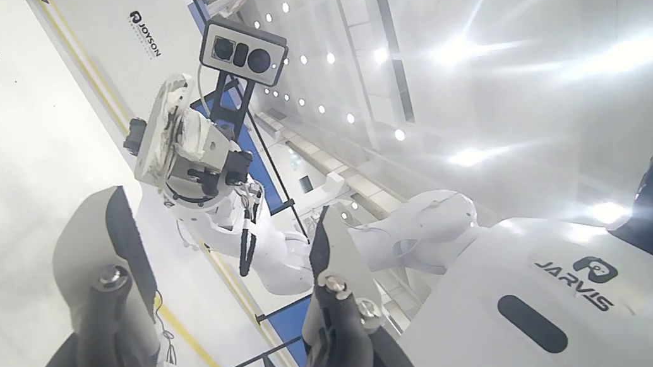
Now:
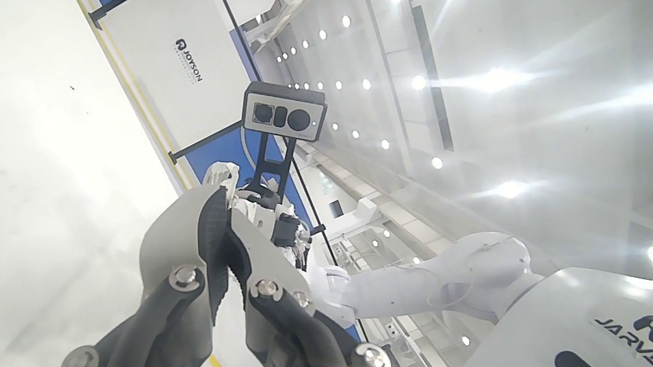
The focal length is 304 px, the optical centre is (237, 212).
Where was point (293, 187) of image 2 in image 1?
[262, 164]
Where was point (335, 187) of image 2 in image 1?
[304, 163]
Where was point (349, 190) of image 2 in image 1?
[318, 165]
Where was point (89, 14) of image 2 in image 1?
out of view
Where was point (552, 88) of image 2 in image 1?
[506, 57]
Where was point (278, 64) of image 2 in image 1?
hidden
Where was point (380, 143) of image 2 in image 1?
[345, 117]
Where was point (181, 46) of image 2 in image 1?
[136, 18]
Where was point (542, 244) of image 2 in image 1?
[497, 207]
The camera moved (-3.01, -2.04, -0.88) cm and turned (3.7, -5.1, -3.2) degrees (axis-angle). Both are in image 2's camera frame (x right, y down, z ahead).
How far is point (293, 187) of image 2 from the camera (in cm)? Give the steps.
Match in image 1: (262, 164)
Lens distortion: small
Without the rotation = (262, 164) rotated by (-3.7, 5.1, 3.2) degrees = (291, 186)
Disparity in x = 291 - 293 = -2 px, too small to triangulate
Depth ≈ 339.9 cm
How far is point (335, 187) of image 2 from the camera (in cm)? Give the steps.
Match in image 1: (304, 163)
Lens distortion: small
Without the rotation = (304, 163) rotated by (-3.7, 5.1, 3.2) degrees = (335, 187)
Disparity in x = 335 - 335 = 0 px, too small to triangulate
Depth ≈ 689.3 cm
